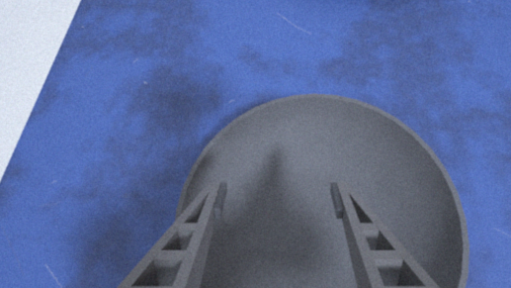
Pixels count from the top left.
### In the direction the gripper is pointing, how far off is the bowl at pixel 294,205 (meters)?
0.072 meters.

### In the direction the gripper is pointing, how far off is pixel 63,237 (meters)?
0.071 meters.

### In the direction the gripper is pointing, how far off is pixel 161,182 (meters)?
0.097 meters.

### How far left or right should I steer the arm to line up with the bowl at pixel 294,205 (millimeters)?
Maybe 10 millimeters right.

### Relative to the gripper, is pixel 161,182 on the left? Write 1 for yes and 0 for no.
1

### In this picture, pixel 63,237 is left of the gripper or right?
I'm going with left.

